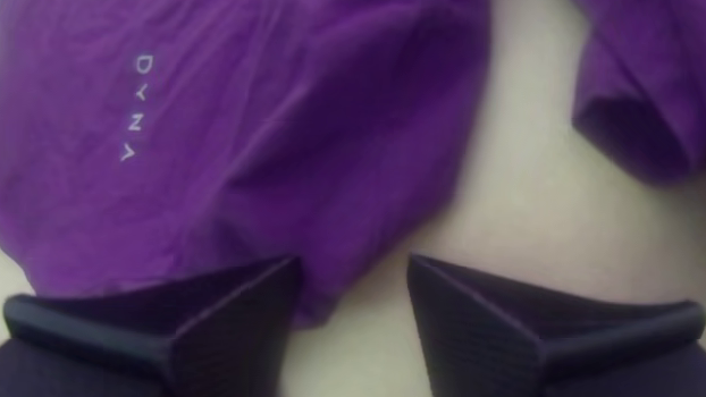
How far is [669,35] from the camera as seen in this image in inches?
2.66

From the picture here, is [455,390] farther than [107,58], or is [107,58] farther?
[107,58]

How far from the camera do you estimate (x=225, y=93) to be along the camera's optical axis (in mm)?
155

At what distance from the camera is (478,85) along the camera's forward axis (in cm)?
11.6

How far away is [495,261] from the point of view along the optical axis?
0.393 feet

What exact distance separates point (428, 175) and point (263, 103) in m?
0.060

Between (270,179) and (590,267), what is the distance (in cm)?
10.7

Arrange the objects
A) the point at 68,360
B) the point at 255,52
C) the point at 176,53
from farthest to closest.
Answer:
the point at 176,53 > the point at 255,52 > the point at 68,360

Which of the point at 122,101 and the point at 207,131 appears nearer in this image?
the point at 207,131

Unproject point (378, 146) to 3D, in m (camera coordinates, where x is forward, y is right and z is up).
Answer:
(0.118, 0.008, 0.016)

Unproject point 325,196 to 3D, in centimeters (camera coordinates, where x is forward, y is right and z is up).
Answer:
(12.1, -0.9, 0.0)

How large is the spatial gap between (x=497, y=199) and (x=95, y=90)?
0.228 metres

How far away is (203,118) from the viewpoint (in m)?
0.159

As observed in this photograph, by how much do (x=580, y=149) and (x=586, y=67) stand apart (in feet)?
0.089

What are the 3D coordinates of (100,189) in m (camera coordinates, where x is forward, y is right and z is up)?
(0.187, -0.142, 0.002)

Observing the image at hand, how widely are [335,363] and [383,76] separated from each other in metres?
0.105

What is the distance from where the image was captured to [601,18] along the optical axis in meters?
0.086

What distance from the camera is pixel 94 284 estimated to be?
7.60 inches

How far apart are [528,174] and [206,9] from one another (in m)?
0.160

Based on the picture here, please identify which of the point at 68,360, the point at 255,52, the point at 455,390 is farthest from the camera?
the point at 255,52

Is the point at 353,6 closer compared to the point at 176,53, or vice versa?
the point at 353,6

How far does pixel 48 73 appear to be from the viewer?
0.751 ft

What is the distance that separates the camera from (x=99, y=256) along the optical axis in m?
0.191
